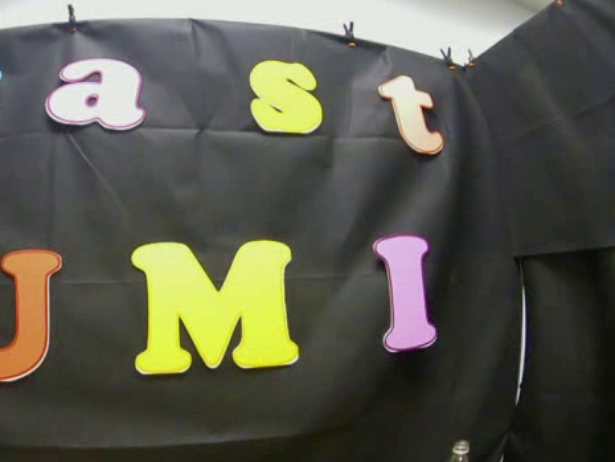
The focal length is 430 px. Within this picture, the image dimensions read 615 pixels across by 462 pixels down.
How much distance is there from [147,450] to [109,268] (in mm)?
398

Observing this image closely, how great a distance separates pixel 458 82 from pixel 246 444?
1.18 m

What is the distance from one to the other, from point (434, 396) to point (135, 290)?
0.74 m

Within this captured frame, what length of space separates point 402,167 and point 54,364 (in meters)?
0.92

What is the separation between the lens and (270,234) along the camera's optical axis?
33.92 inches

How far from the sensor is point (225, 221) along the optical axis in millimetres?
829

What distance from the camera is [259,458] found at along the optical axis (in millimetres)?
711

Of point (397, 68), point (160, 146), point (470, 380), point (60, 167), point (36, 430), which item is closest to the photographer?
point (36, 430)

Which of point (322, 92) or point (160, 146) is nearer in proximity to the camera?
point (160, 146)

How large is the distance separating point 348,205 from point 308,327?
0.31 metres

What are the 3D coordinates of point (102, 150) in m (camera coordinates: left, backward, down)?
(0.391, -0.761, -0.197)

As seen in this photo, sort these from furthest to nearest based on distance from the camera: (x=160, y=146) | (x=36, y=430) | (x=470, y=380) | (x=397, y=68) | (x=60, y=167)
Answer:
1. (x=397, y=68)
2. (x=470, y=380)
3. (x=160, y=146)
4. (x=60, y=167)
5. (x=36, y=430)

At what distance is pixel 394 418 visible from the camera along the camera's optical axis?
86.5 centimetres

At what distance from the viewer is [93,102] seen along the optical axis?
779mm

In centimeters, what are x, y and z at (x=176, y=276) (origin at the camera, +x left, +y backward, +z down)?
(24.2, -75.0, 9.4)

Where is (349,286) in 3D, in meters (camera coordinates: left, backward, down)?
(-0.092, -0.893, 0.128)

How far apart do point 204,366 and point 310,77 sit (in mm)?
808

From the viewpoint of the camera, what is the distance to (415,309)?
93.5cm

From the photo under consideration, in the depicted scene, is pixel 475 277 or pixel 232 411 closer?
pixel 232 411

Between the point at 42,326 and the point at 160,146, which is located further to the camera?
the point at 160,146

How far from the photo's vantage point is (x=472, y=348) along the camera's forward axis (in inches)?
37.61

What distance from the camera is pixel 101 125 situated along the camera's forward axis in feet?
2.54

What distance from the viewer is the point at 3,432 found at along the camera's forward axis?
52.2 cm
